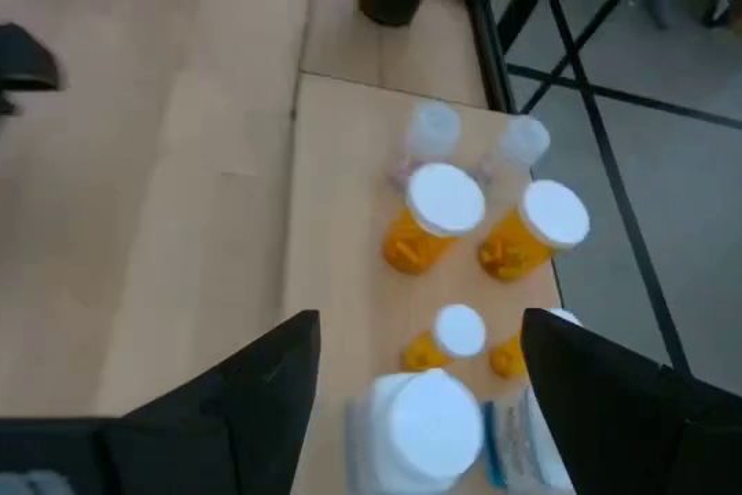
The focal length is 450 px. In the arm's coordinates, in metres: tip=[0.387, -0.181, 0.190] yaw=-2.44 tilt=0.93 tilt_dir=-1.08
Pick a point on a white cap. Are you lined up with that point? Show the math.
White cap: pixel (419, 413)
Going straight down, the gripper lands at: (305, 440)
Offset right in the picture ≈ 0.026 m
Offset up in the picture ≈ -0.006 m, ignoring height (the point only appears above the landing spot because of the viewpoint)
Picture right, in the arm's axes = (cos(yaw), sin(yaw)) = (cos(-2.44), sin(-2.44)) = (-0.764, -0.645)
Picture up, in the arm's axes = (-sin(yaw), cos(yaw)) = (0.645, -0.764)
Move = offset right · picture right + offset up · picture up = 0.026 · (-0.764, -0.645) + (-0.006) · (0.645, -0.764) = (-0.024, -0.012) m
New position = tip + move = (0.387, -0.181) + (-0.024, -0.012) = (0.363, -0.193) m
Length of the move = √((-0.024)² + (-0.012)²) = 0.027 m
Lined up (within 0.02 m)? 0.027 ≥ 0.02, so no
